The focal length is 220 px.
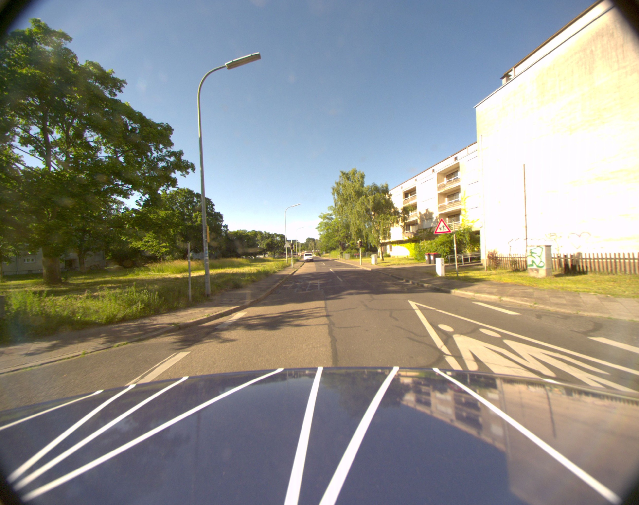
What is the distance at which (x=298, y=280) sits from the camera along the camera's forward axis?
15080 millimetres

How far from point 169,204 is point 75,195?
15.7ft

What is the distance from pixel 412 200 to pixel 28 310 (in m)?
39.1

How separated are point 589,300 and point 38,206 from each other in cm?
1881

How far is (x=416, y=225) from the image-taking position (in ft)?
117

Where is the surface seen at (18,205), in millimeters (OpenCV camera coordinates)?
(-10686, -1737, 7921)

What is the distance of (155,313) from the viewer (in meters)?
6.46

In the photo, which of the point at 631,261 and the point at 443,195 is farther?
the point at 443,195

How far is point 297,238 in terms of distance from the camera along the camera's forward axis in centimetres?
6015

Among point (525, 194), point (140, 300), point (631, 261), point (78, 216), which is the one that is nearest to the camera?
point (140, 300)

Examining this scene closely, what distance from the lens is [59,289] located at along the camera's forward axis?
11.7 m

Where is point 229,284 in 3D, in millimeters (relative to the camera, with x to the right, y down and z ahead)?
(-4577, 1487, 11224)

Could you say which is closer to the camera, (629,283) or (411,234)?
(629,283)

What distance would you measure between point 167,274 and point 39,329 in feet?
50.6

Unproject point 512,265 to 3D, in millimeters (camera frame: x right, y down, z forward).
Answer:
(10663, 596, 12462)

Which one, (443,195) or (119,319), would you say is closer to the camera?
(119,319)

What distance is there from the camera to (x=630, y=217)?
9832mm

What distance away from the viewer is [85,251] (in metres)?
26.0

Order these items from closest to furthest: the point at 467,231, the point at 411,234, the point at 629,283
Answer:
1. the point at 629,283
2. the point at 467,231
3. the point at 411,234

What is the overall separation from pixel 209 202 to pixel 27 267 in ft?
93.8

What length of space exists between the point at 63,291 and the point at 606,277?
932 inches

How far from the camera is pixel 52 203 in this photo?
324 inches

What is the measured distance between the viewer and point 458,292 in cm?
856
